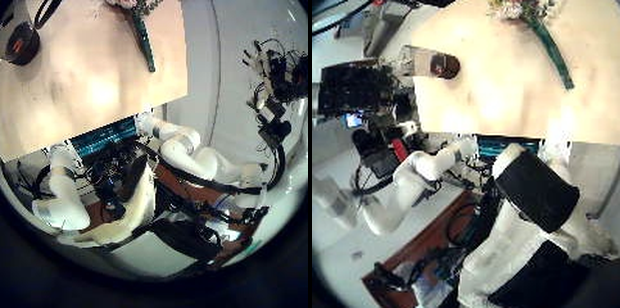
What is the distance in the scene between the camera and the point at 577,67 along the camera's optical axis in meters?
0.205

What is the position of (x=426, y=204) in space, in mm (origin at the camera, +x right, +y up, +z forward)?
(-629, -792, 1762)

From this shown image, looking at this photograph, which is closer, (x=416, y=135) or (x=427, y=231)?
(x=427, y=231)

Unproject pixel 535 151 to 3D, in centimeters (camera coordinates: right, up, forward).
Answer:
(29.9, 0.5, 45.9)

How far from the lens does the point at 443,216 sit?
157.4 cm

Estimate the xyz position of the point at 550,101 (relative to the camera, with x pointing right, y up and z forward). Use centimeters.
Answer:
(28.8, 17.5, 31.3)

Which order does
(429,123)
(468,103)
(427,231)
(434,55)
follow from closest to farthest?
(434,55) < (468,103) < (429,123) < (427,231)

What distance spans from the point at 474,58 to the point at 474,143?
42.5 cm

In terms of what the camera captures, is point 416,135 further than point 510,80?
Yes

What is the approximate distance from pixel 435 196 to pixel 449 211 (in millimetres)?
366

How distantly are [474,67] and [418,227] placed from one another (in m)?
1.764

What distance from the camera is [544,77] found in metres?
0.289

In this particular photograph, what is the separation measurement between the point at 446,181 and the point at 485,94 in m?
2.013

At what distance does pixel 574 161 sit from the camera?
833 mm

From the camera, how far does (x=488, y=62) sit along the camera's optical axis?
38.0 centimetres

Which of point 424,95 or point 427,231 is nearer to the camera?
point 424,95

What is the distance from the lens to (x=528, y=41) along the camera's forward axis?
255 millimetres

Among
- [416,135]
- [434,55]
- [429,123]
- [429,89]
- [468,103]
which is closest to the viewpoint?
[434,55]

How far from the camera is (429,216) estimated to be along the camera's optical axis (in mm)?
1528

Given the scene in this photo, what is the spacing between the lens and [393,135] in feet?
0.670

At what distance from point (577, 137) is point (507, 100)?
302 millimetres

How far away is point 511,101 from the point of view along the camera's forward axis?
1.310ft

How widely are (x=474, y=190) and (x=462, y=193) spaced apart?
0.713ft
